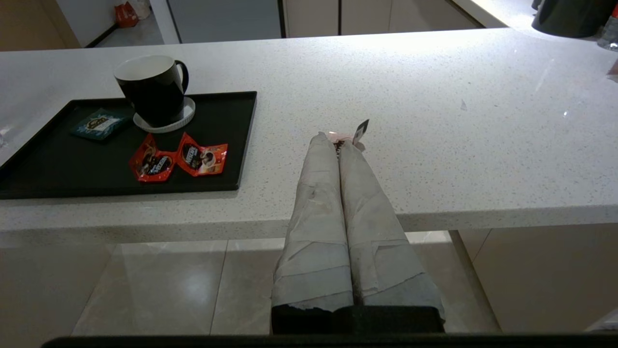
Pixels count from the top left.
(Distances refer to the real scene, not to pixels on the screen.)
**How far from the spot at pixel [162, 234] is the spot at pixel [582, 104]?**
The vector from the spot at pixel [582, 104] to the spot at pixel [162, 234] has a length of 69.2 cm.

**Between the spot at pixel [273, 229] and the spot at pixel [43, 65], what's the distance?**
Going straight from the spot at pixel [273, 229] to the spot at pixel [43, 65] covers 77.6 cm.

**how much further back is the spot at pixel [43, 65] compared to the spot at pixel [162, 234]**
The difference in camera distance, the spot at pixel [43, 65] minus the spot at pixel [162, 234], is 36.0 cm.

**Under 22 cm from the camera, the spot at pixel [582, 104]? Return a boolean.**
False

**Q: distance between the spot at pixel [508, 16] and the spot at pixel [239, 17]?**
The spot at pixel [508, 16] and the spot at pixel [239, 17] sit about 146.3 cm from each other.

